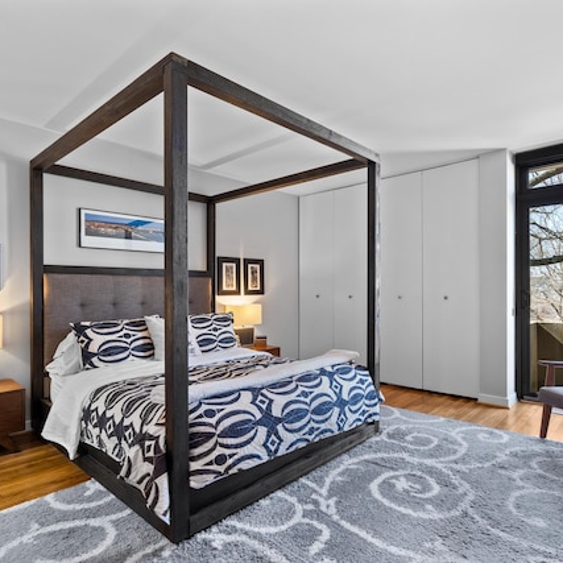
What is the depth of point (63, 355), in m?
3.12
